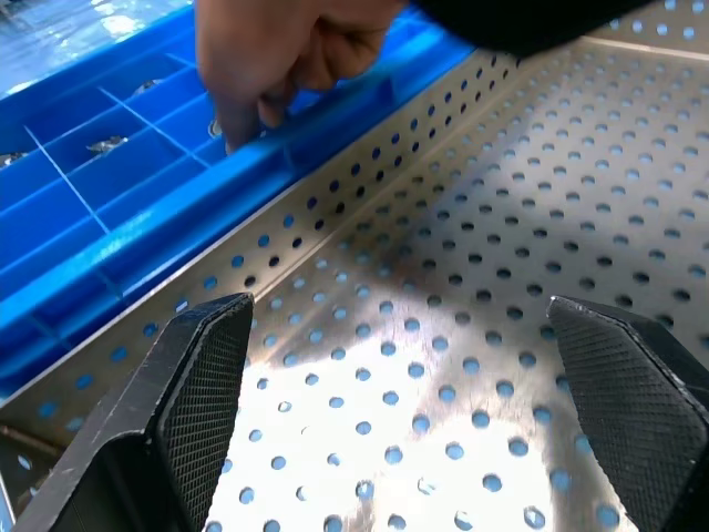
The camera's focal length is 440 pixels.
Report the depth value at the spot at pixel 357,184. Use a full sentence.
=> The camera sees the spot at pixel 357,184 at a depth of 222 millimeters.
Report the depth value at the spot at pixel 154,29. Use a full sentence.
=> The camera sees the spot at pixel 154,29 at a depth of 329 millimeters.
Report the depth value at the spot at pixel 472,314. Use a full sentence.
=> The camera sees the spot at pixel 472,314 at a depth of 179 millimeters.
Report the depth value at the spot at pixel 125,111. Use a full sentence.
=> The camera sees the spot at pixel 125,111 at a depth of 289 millimeters.
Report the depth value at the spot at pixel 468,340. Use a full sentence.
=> The camera sees the spot at pixel 468,340 at a depth of 171 millimeters.
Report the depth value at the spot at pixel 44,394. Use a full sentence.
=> The camera sees the spot at pixel 44,394 at a depth of 151 millimeters.
